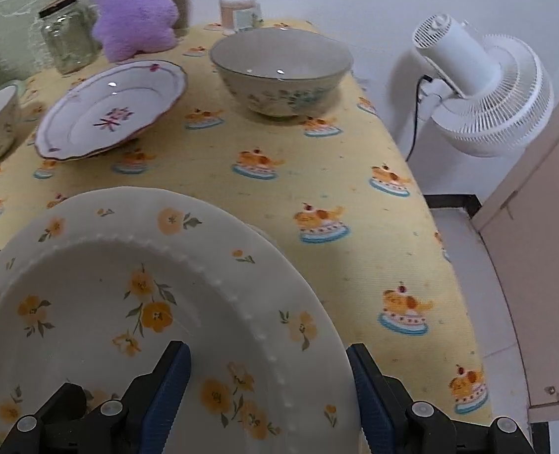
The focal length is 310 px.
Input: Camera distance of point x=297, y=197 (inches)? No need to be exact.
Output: ~9 in
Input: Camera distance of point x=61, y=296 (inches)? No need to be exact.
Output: ~5 in
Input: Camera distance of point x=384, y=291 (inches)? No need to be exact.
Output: ~8 in
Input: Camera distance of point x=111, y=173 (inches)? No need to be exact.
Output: ~10 in
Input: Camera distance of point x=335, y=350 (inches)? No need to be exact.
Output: ~4 in
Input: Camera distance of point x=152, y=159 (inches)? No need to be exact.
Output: ~10 in
